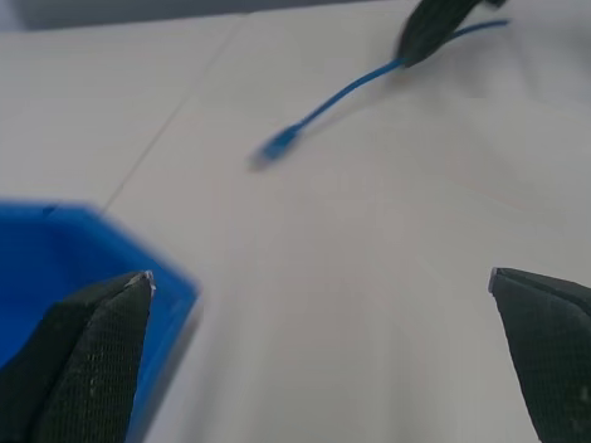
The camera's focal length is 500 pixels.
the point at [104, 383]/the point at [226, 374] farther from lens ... The point at [226, 374].
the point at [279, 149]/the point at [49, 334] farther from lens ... The point at [279, 149].
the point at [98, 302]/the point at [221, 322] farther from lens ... The point at [221, 322].
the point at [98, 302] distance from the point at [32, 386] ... 0.7 inches.
